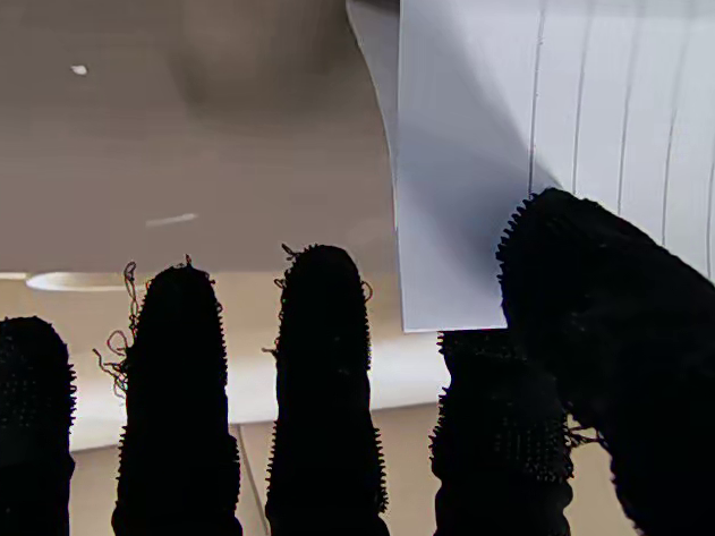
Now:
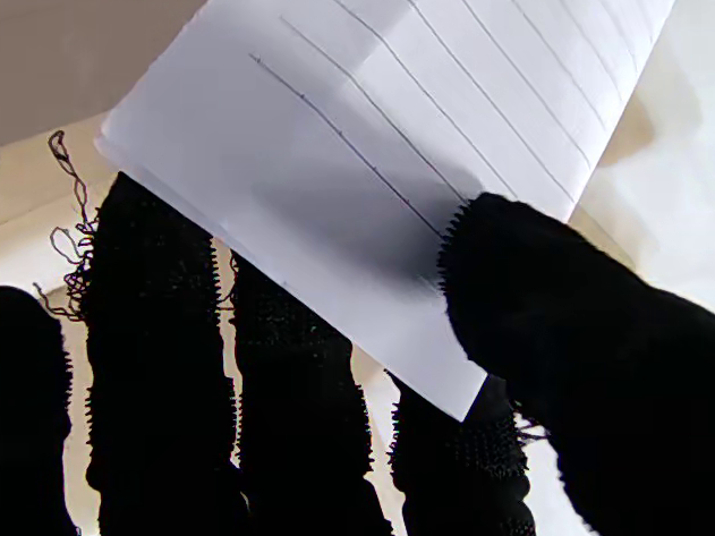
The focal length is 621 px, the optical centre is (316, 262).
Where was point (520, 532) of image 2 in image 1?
on the gripper
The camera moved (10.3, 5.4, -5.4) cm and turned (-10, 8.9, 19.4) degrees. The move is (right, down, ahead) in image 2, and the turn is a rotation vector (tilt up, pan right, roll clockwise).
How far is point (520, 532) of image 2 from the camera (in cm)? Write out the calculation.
In image 1: it moves with the camera, so can't triangulate
Depth by eye ≈ 10.1 cm
